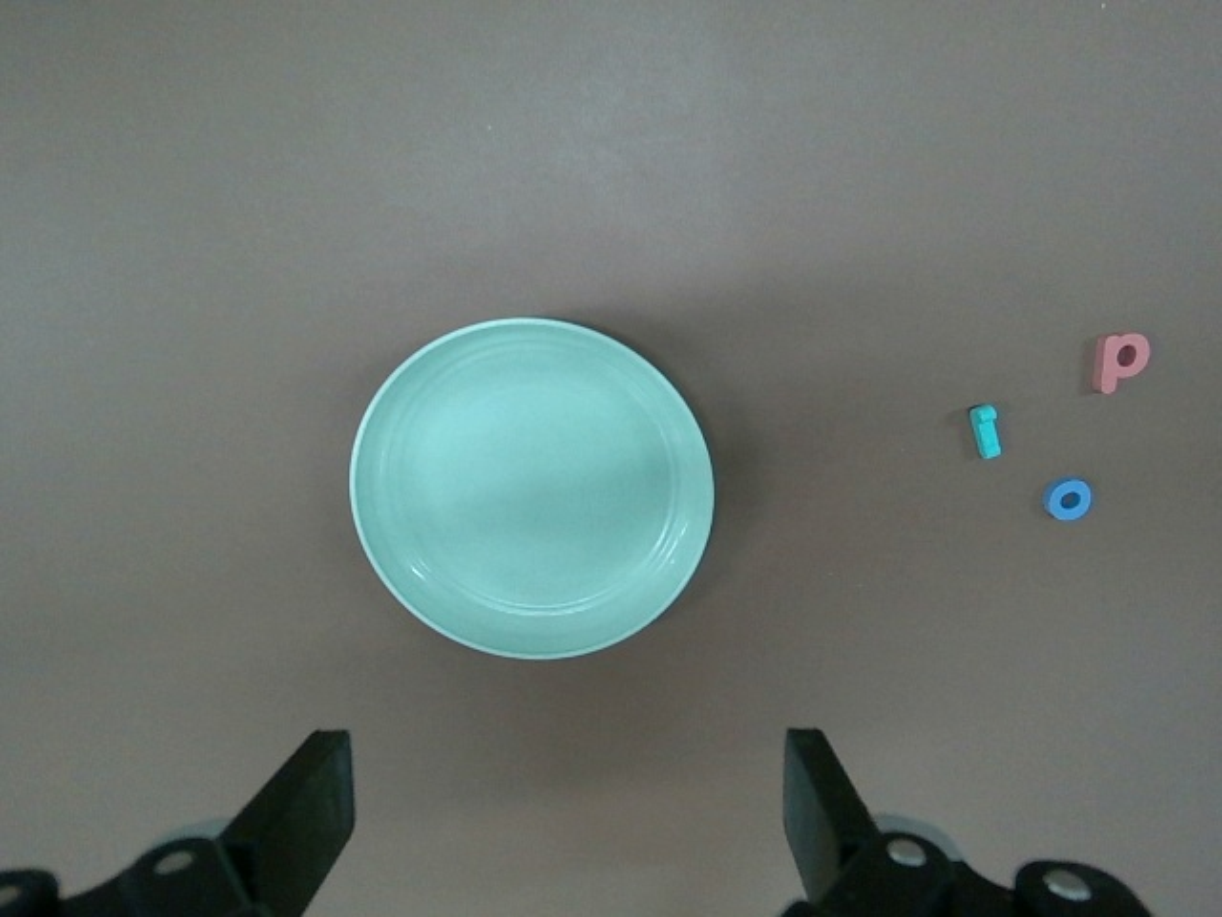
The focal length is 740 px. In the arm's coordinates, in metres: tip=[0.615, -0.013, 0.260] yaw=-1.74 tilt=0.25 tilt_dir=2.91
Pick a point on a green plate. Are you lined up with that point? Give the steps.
Green plate: at (531, 482)
Spot straight below the gripper: (603, 421)
Gap right in the image ≈ -0.042 m
Gap up in the image ≈ -0.035 m
Image right, in the arm's axes = (cos(yaw), sin(yaw)) = (cos(-1.74), sin(-1.74)) = (-0.168, -0.986)
Image up, in the arm's axes = (-sin(yaw), cos(yaw)) = (0.986, -0.168)
Move = gap right × image right + gap up × image up = -0.042 × (-0.168, -0.986) + (-0.035) × (0.986, -0.168) = (-0.027, 0.047) m
Goal = tip + move = (0.615, -0.013) + (-0.027, 0.047) = (0.588, 0.034) m
Distance to move = √((-0.027)² + 0.047²) = 0.054 m
Lined up (within 0.02 m)? 0.054 ≥ 0.02, so no
